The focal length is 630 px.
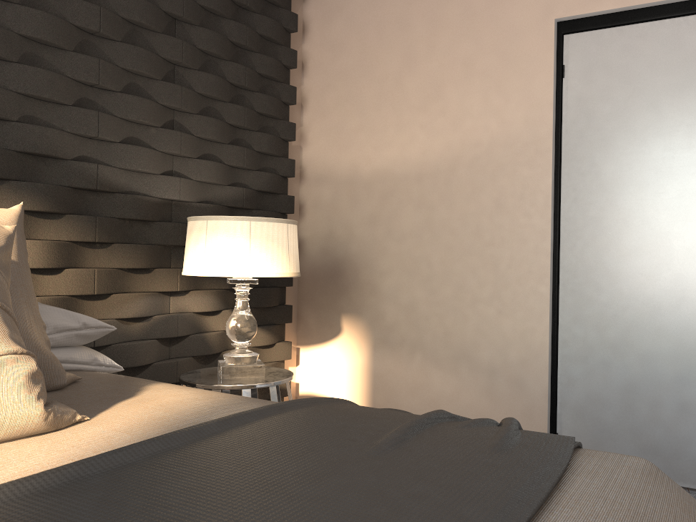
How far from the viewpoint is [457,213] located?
312 centimetres

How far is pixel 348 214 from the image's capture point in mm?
3488

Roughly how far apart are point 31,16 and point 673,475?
306 centimetres

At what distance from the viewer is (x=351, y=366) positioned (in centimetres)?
347

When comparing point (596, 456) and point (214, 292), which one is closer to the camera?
point (596, 456)

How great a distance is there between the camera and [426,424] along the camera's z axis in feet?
4.01

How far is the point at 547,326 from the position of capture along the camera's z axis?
286cm

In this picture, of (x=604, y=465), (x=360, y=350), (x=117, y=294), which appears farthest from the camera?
(x=360, y=350)

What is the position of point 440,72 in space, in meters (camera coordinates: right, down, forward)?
(0.48, -0.96, 3.18)

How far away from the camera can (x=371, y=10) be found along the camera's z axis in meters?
3.42

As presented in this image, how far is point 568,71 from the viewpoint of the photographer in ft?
9.40

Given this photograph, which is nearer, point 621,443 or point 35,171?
point 35,171

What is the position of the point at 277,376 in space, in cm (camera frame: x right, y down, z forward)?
(-28, 46, 257)

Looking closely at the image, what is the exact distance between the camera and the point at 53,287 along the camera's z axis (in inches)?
93.9

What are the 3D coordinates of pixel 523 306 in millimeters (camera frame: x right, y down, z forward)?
(834, 216, 2921)

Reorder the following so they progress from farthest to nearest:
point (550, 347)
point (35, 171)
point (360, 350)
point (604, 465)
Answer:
point (360, 350) → point (550, 347) → point (35, 171) → point (604, 465)

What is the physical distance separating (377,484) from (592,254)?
7.27 ft

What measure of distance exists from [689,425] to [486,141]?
1.58 meters

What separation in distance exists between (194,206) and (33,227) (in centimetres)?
73

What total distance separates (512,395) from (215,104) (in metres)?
1.97

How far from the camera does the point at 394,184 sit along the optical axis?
3.32 metres

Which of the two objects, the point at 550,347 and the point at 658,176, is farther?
the point at 550,347

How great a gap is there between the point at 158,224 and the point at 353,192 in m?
1.12
